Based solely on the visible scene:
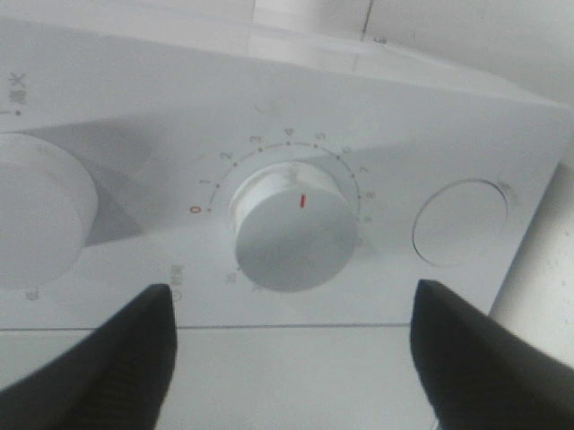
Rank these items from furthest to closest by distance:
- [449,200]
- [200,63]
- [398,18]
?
[398,18] > [449,200] > [200,63]

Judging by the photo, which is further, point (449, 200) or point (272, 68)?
point (449, 200)

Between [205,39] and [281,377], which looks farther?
[281,377]

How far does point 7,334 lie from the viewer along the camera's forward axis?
0.444 feet

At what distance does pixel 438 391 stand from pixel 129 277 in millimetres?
90

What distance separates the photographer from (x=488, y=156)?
0.459 ft

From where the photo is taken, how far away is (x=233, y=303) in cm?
14.6

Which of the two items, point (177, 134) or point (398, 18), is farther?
point (398, 18)

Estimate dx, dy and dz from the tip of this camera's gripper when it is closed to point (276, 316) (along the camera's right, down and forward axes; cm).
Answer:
(-0.4, 0.9, 3.2)

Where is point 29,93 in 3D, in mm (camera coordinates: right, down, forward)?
(-62, -25, 108)

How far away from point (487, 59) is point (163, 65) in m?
0.159

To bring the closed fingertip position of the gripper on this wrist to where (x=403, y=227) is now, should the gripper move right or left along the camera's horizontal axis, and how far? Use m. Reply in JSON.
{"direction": "right", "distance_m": 0.037}

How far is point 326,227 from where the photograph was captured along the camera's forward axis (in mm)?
125

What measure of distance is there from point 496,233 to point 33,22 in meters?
0.147

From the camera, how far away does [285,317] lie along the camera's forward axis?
15.3 centimetres

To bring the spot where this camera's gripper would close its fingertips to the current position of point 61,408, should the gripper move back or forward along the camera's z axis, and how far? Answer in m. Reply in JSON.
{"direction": "back", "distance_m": 0.058}

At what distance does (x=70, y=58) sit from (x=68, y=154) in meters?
0.024

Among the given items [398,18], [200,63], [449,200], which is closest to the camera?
[200,63]

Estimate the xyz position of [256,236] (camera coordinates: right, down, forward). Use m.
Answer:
(-0.008, 0.010, 0.122)

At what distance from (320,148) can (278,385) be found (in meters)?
0.094

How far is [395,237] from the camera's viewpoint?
14.6 cm

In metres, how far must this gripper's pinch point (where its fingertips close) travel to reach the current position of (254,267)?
0.016

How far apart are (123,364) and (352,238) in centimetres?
7.1

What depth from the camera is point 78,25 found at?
10.6 cm

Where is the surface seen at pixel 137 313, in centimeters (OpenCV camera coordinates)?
(-3.1, 2.4, 9.5)

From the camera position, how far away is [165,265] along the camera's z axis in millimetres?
136

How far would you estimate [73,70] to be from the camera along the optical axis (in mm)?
108
